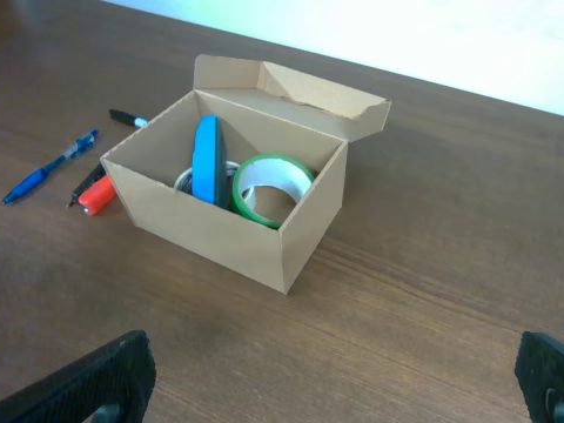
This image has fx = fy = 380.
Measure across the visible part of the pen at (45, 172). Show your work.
Real span ≈ 13.7 cm
Edges: (3, 204), (97, 134)
Span in the image = √((97 - 3)² + (204 - 134)²) = 117 px
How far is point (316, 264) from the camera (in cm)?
40.6
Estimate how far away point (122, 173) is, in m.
0.341
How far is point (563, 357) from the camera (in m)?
0.078
